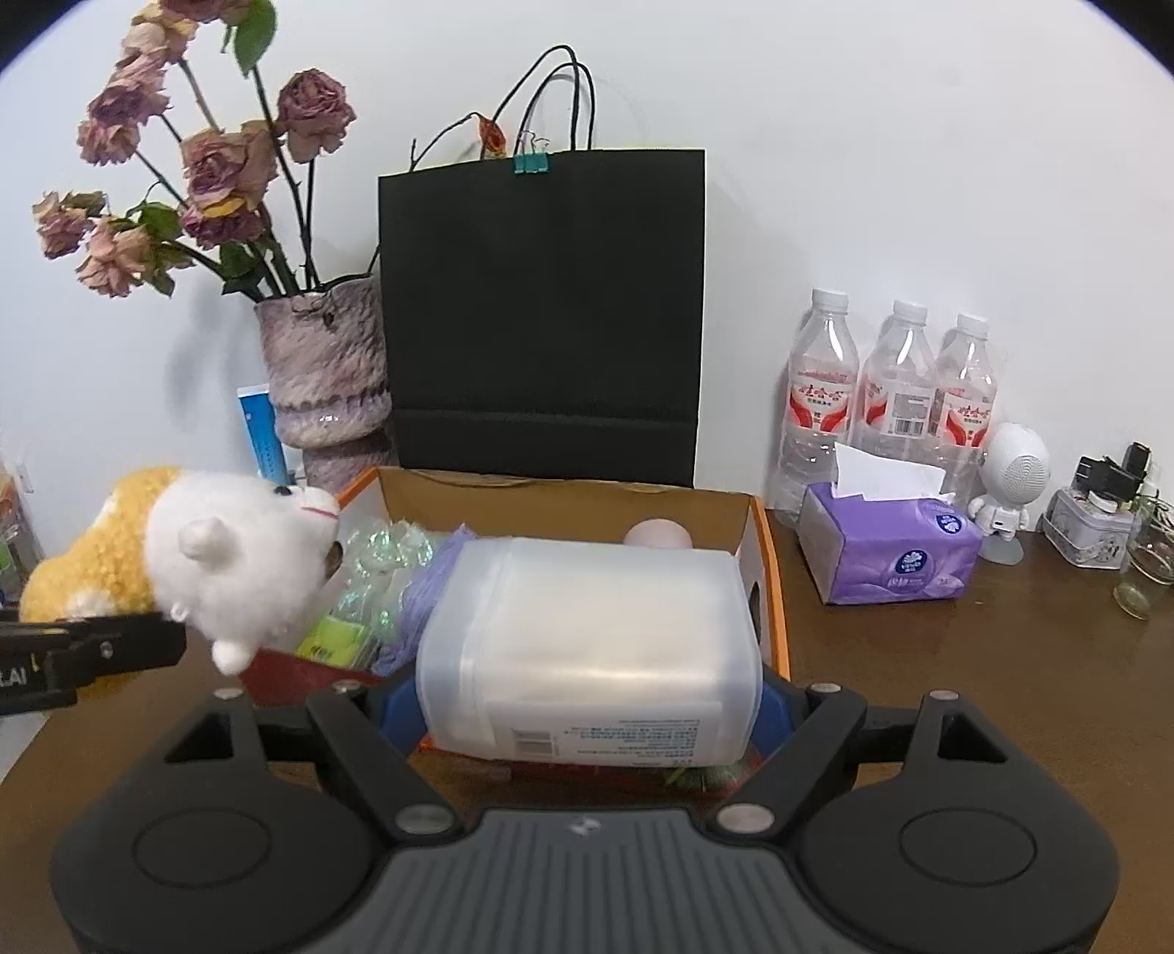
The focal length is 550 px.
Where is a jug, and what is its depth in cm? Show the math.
Position in the image: (595, 646)
Endpoints: (421, 644), (761, 661)
Size in the image = √((761 − 421)² + (661 − 644)²) = 340 px
Actual size ≈ 7.4 cm
Distance = focal length × actual size / size in the image = 550 × 7.4 / 340 = 12.0 cm
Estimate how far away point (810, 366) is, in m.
0.42
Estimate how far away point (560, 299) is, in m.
0.37
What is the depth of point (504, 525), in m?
0.47
